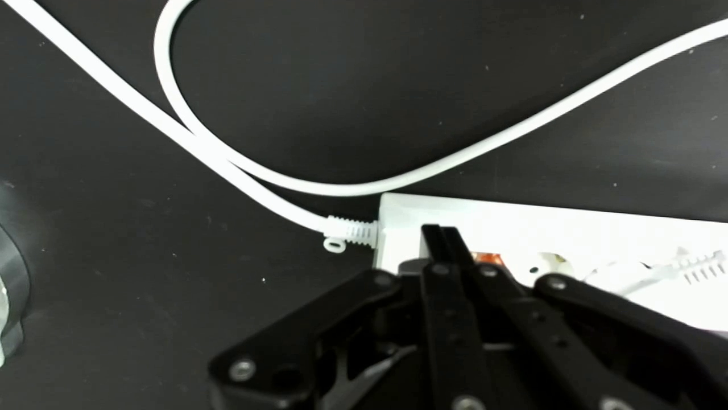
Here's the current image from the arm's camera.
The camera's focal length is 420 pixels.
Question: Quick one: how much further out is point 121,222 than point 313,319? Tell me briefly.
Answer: Looks like 0.155m.

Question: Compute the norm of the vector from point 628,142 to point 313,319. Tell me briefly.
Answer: Looks like 0.203m.

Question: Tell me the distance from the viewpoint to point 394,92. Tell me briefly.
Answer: Depth: 0.211m.

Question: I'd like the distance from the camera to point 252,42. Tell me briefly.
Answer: The camera is 0.201m from point 252,42.

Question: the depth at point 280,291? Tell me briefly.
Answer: 0.282m.

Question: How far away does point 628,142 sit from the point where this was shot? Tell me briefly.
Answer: Looks like 0.221m.

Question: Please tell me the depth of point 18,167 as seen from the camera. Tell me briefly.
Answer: I'd estimate 0.240m.

